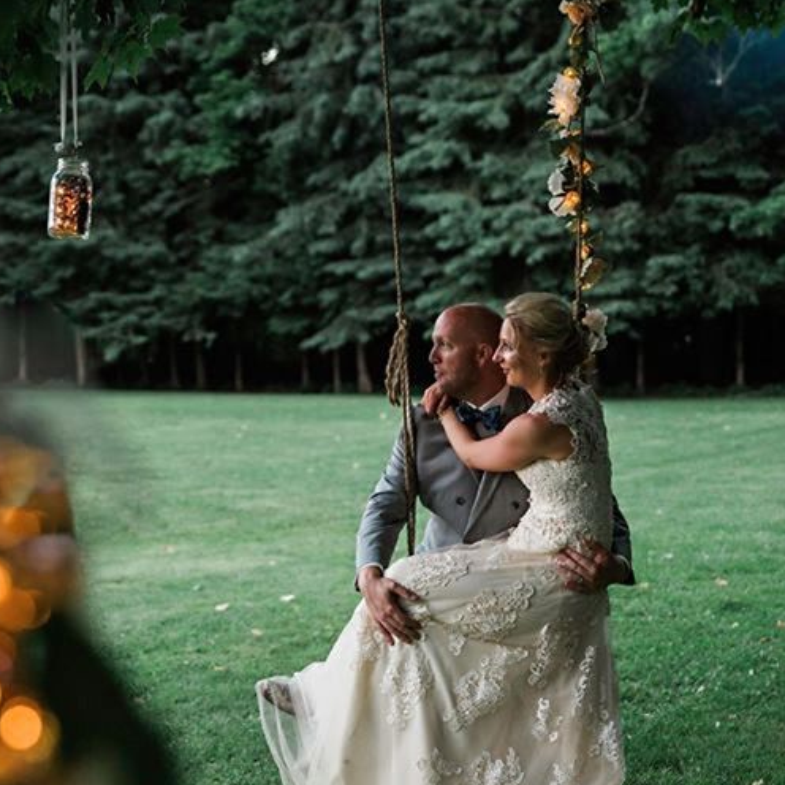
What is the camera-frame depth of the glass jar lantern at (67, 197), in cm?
392.4
